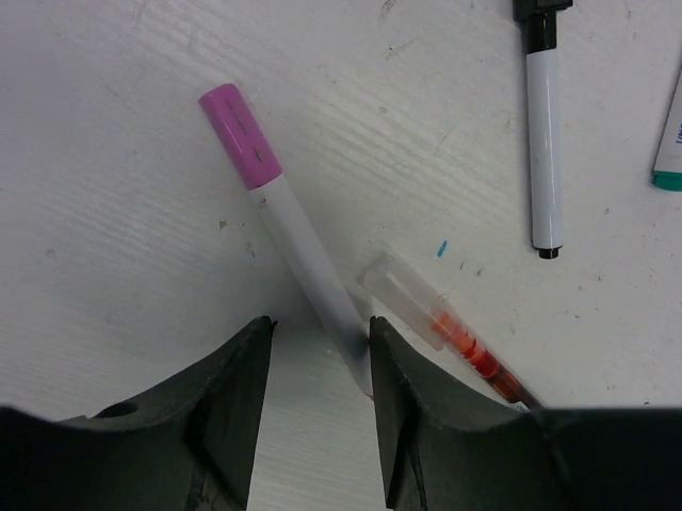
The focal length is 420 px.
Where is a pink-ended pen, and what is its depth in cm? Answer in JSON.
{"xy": [224, 105], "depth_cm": 12.4}
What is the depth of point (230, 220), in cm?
13.8
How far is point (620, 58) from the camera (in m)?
0.143
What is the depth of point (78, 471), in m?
0.046
